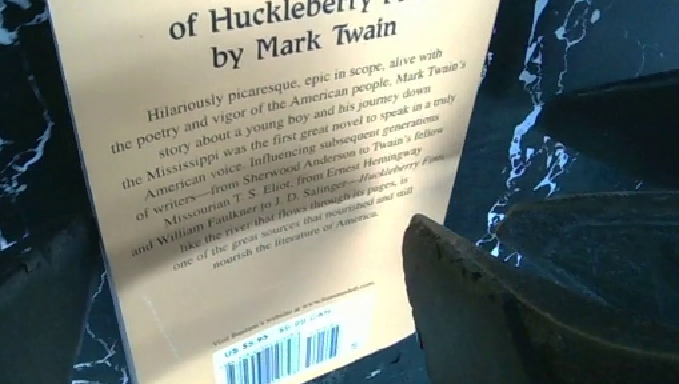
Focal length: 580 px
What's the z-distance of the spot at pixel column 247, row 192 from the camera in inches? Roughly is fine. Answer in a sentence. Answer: The depth is 6 inches.
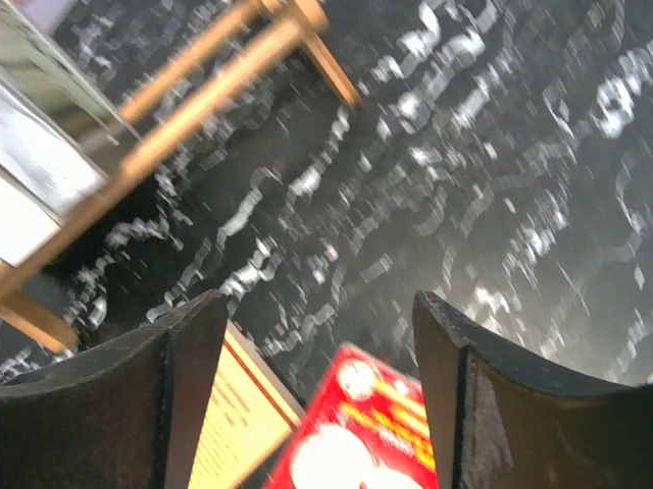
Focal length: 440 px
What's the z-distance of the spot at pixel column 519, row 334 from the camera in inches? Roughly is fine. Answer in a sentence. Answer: The depth is 13 inches.
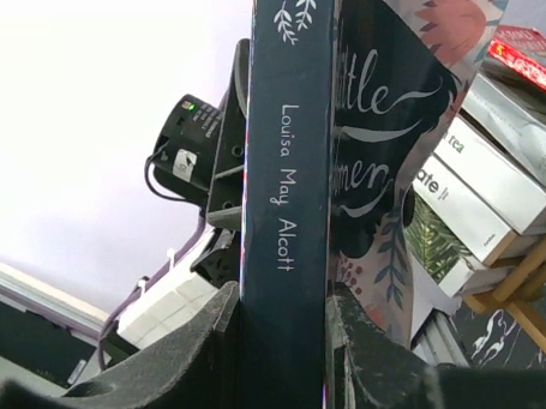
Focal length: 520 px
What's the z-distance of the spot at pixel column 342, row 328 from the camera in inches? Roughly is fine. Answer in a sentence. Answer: The depth is 4 inches.
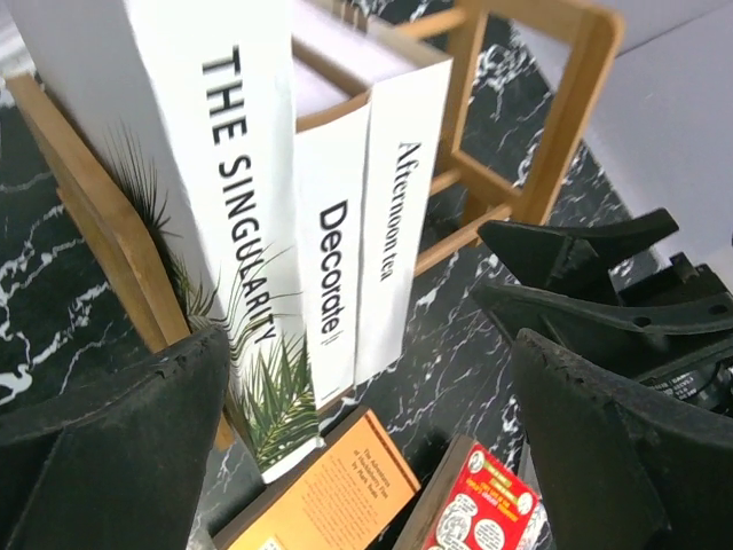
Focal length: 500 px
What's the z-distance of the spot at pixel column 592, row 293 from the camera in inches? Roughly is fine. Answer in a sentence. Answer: The depth is 13 inches.
